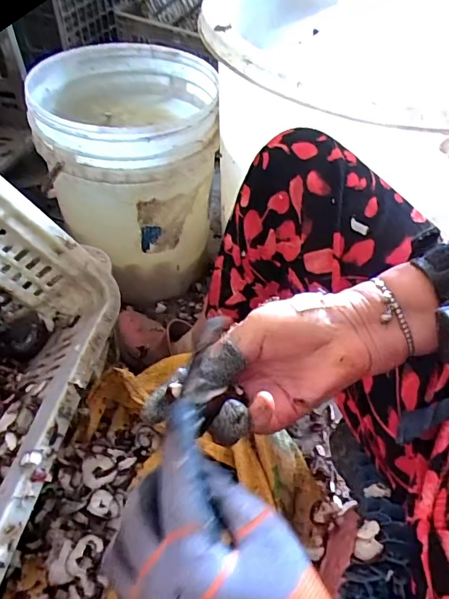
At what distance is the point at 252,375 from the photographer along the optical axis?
32.2 centimetres

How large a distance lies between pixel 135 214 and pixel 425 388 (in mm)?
509

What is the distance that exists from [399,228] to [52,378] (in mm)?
347

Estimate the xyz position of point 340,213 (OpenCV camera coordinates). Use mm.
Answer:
(107, -80, 430)

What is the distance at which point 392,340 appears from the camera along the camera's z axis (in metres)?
0.300

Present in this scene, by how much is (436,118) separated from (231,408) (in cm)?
34.7

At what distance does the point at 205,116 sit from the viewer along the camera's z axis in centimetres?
68.8

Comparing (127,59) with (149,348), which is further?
(127,59)

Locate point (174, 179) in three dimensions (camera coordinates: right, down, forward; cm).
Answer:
(-7.5, -18.0, 69.8)

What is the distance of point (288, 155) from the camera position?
18.40 inches

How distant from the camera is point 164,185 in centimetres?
69.9

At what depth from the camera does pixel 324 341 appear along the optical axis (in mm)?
298

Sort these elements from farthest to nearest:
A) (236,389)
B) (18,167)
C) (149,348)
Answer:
(18,167) → (149,348) → (236,389)

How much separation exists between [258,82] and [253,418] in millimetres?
371

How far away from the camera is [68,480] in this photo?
0.459 metres

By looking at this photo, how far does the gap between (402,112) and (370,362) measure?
0.266 meters

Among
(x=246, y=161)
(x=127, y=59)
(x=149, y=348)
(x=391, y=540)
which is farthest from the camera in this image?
(x=127, y=59)

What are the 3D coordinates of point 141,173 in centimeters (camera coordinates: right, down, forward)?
(-12.0, -18.1, 67.0)

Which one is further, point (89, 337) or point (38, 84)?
point (38, 84)

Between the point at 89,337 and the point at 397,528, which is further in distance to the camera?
the point at 89,337

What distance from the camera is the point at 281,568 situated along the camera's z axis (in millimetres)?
218

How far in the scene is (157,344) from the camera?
2.415 ft

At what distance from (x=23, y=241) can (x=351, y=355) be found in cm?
34.0
